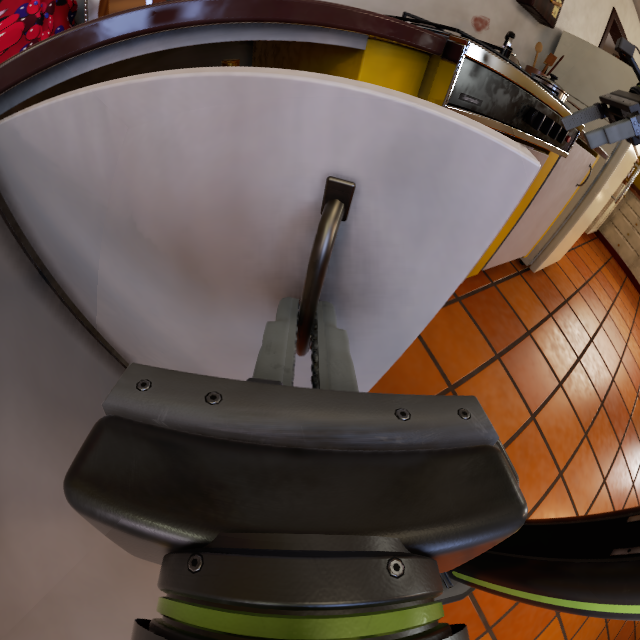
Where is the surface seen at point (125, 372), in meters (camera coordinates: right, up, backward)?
(-0.056, -0.015, -0.068)

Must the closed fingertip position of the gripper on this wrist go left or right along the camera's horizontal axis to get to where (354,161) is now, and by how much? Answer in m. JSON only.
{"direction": "right", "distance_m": 0.021}

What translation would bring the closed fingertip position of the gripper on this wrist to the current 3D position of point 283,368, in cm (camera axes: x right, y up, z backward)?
(-0.5, -2.1, 6.2)

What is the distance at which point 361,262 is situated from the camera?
0.454 feet

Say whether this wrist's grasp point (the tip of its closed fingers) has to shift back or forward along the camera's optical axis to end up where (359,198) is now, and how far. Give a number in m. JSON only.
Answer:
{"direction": "back", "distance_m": 0.054}

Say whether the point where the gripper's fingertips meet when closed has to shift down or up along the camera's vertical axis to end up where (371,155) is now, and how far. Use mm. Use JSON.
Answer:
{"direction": "up", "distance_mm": 58}

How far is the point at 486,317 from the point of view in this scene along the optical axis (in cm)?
119.0

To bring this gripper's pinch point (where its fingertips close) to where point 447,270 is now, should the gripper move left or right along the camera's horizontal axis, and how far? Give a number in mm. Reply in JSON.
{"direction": "right", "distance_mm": 70}

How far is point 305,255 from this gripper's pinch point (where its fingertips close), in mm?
36

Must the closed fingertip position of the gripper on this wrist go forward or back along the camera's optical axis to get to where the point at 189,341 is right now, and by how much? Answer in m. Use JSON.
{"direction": "forward", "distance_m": 0.130}

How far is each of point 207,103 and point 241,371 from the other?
0.928 feet

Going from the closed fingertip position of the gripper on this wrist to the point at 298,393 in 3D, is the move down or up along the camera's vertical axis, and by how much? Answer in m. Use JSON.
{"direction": "down", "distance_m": 0.023}

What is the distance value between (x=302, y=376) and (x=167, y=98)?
9.96 inches

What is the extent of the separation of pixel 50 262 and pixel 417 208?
41.9cm

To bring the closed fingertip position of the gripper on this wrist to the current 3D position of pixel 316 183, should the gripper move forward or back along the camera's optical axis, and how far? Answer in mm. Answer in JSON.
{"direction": "back", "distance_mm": 55}

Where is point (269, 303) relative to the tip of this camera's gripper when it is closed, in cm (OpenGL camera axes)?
(-2.6, 0.8, -2.6)

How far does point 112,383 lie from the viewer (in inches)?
17.19

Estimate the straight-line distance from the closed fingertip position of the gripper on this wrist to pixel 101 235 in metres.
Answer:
0.180

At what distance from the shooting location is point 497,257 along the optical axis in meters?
1.044

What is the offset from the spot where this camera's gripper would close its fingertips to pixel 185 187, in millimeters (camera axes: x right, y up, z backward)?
(-61, 65, 40)
